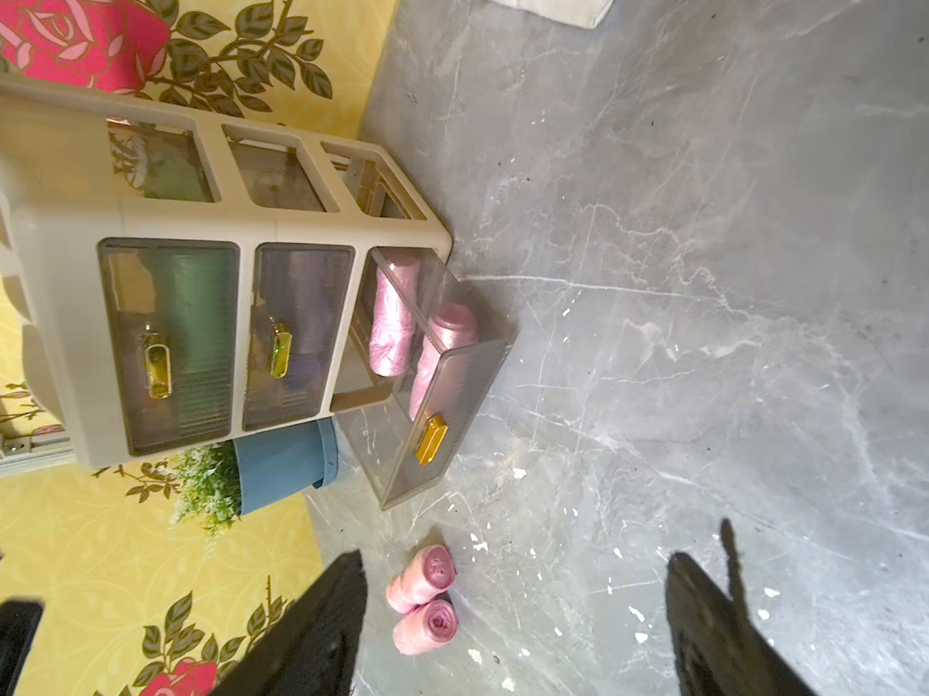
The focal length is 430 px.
Making a collage where they overlap and the real depth order is kept, which of the outer pink roll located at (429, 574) or the shiny gold handle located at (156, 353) goes in front?
The shiny gold handle
Counting pixel rows from the top of the image, which of the shiny gold handle or the outer pink roll has the lower row index?
The shiny gold handle
If the shiny gold handle is struck on the side facing toward the outer pink roll, which way does it get knocked from the camera's view, right or left?
Left
If the shiny gold handle and the outer pink roll swapped places, which way would the outer pink roll have to move across the image, right or left?
Left
Moving the outer pink roll and the shiny gold handle only sideways so that one eclipses the other as seen from the camera, which gets eclipsed, the outer pink roll or the shiny gold handle?
The outer pink roll
If you convert top-origin pixel y to y-up coordinates using y' = height - y, which has the smaller y', the outer pink roll or the shiny gold handle?
The outer pink roll
